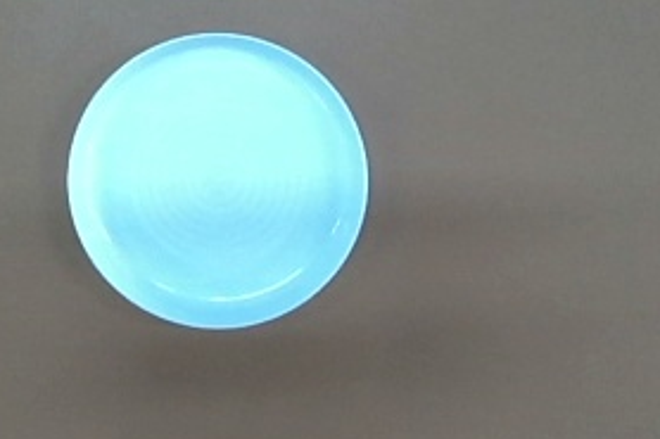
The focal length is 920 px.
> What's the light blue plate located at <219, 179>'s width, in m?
Around 0.186 meters across.
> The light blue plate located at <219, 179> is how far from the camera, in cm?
The light blue plate located at <219, 179> sits about 57.9 centimeters away.
